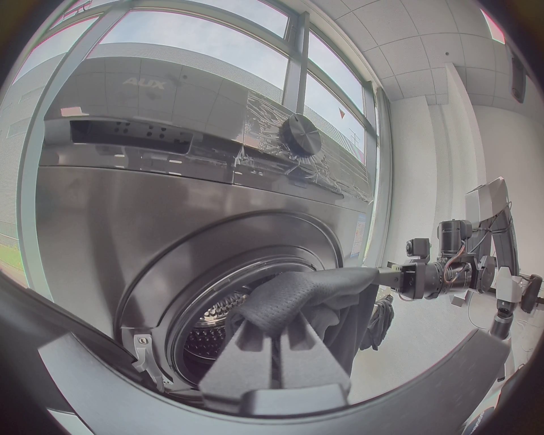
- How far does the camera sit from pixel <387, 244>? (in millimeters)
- around 1788 millimeters
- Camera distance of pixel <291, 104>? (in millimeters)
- around 838 millimeters
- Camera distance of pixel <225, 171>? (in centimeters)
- around 13.5 centimeters
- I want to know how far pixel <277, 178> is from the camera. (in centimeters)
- around 17.0 centimeters
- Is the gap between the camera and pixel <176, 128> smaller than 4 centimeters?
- no
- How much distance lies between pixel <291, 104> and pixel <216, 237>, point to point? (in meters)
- around 1.045 meters
